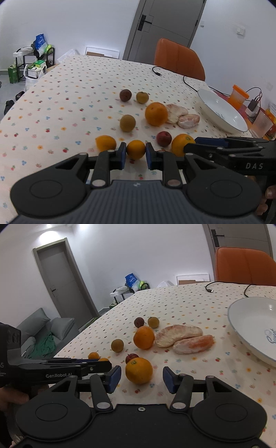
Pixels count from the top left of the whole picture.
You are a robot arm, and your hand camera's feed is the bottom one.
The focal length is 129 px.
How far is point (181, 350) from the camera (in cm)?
19.5
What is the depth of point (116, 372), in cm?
11.2
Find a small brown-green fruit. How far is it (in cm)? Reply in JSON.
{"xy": [117, 345], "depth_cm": 25.2}
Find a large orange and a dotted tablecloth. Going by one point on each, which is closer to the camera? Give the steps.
Large orange: at (144, 337), depth: about 22.4 cm
Dotted tablecloth: at (189, 306), depth: about 32.4 cm
Compare the depths: 22.4 < 32.4
Answer: large orange
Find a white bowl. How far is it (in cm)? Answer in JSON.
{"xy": [241, 327], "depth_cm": 17.9}
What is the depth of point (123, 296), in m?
2.31
